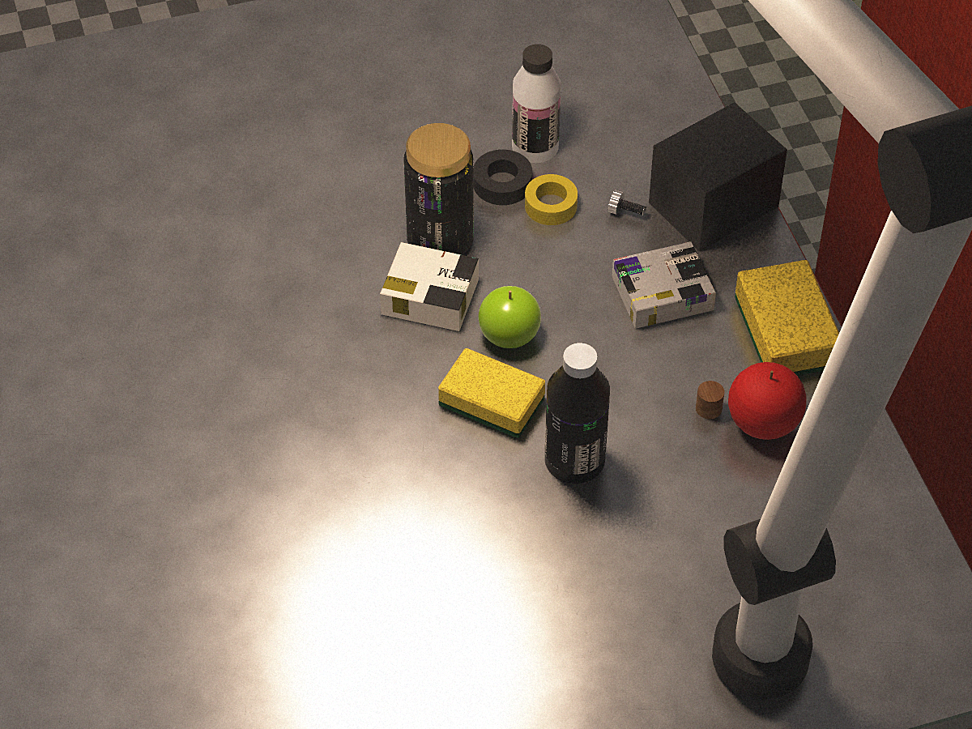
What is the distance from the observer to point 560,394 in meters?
2.02

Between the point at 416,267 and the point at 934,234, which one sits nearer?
the point at 934,234

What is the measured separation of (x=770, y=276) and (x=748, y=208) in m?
0.10

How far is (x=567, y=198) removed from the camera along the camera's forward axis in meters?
2.30

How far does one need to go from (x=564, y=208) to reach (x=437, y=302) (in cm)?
18.7

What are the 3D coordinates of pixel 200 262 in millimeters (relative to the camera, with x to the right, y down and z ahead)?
(-288, -102, 2270)

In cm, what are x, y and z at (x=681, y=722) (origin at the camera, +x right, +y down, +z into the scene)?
(16.8, 30.8, 194.2)

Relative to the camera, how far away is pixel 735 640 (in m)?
1.95

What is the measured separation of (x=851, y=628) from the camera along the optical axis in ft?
6.56

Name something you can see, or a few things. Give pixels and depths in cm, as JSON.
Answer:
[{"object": "bottle", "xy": [577, 417], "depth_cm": 202.1}, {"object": "sponge", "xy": [492, 393], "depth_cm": 213.0}]

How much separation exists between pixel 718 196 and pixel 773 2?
0.75 m

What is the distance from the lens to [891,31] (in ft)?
9.08

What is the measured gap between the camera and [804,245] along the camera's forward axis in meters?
3.55

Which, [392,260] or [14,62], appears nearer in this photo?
[392,260]

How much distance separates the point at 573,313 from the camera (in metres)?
2.23

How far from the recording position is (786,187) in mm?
3630

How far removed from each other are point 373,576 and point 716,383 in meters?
0.38

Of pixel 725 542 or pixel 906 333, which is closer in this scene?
pixel 906 333
